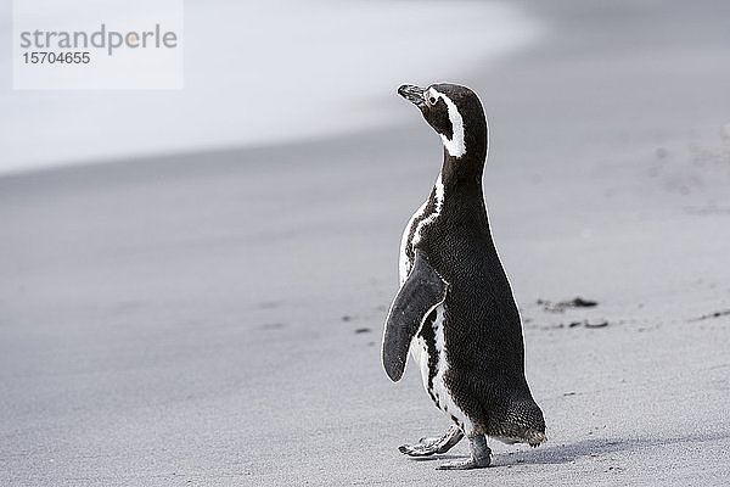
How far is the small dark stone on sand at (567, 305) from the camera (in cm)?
1149.2
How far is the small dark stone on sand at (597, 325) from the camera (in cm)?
1057.8
